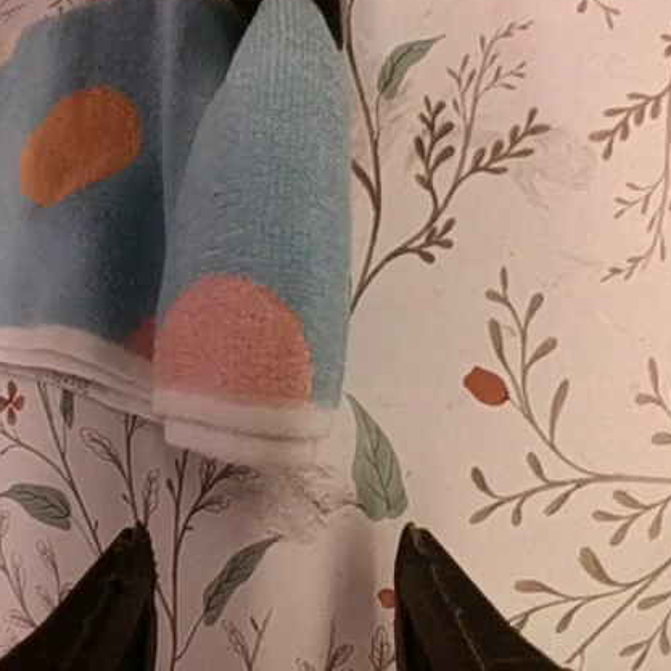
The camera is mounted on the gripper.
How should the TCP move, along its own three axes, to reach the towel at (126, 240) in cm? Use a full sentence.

Along the gripper's own axes, the towel at (126, 240) is offset from the fingertips by 4.2 cm to the left, 3.1 cm up and 7.9 cm forward.

